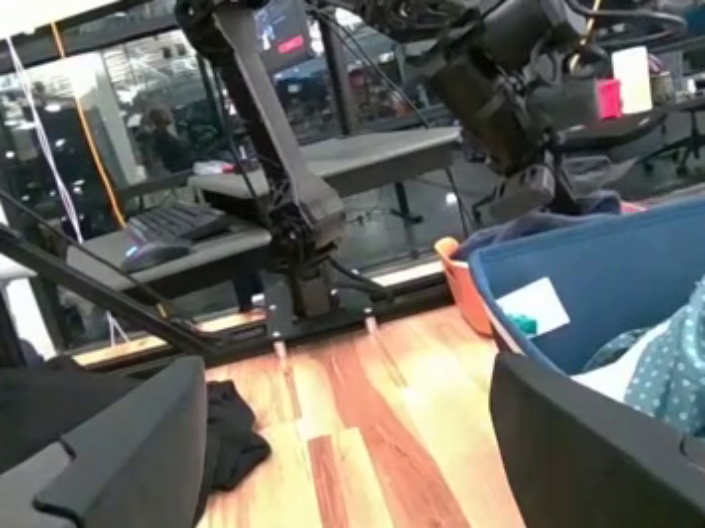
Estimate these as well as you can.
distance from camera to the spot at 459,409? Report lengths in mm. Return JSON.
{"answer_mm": 535}
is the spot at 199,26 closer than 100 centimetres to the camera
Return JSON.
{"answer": true}
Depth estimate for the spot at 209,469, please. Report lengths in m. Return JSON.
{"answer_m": 0.484}
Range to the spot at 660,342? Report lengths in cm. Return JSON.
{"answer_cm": 36.3}
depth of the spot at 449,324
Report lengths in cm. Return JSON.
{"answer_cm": 71.5}
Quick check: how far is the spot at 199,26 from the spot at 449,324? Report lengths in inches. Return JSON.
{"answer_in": 16.8}
